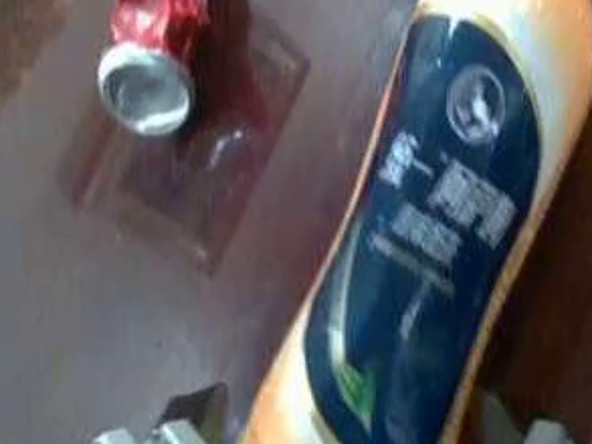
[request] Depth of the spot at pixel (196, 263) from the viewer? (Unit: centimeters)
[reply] 38 centimeters
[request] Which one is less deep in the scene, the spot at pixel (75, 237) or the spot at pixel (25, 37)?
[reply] The spot at pixel (75, 237)
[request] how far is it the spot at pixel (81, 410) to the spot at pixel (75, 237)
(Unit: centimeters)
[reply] 10 centimeters
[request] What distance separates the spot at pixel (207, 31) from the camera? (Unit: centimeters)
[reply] 43 centimeters
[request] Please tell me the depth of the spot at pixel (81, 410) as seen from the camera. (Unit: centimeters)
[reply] 41 centimeters
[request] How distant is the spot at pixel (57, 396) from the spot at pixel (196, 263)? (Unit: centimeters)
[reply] 13 centimeters
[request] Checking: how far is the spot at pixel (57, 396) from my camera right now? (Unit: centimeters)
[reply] 43 centimeters
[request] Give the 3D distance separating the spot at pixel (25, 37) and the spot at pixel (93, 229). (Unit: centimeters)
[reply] 25 centimeters
